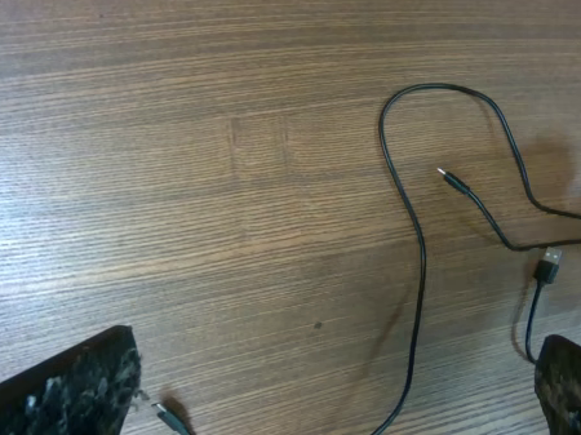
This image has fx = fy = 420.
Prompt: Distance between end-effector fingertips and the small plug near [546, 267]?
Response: About 29.7 cm from the small plug near [546, 267].

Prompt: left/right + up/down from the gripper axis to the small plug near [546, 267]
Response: Shift 16.7 cm to the right and 12.4 cm down.

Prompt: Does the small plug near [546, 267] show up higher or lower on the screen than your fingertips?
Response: In the 2D image, the small plug near [546, 267] appears higher than the fingertips.

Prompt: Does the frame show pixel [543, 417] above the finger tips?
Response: No.

